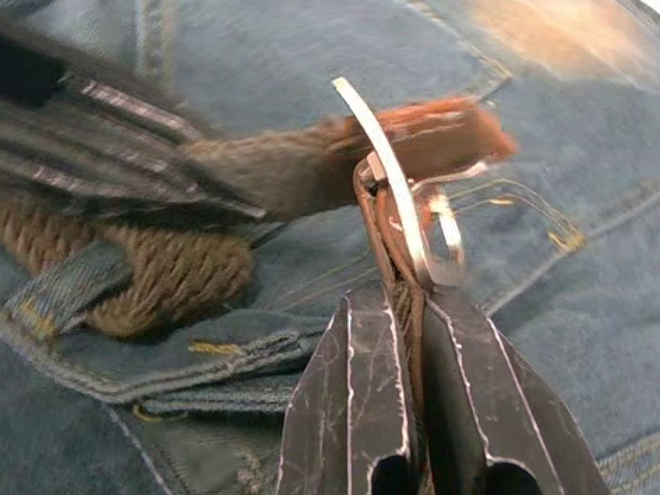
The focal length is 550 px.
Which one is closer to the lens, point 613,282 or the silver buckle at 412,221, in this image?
the silver buckle at 412,221
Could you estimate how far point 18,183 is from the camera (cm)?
around 13.4 cm
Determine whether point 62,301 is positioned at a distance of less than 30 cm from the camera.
yes
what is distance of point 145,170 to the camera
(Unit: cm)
around 13.3 cm
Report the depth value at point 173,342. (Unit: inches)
around 5.7 in
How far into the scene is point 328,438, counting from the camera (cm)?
around 6.3 cm
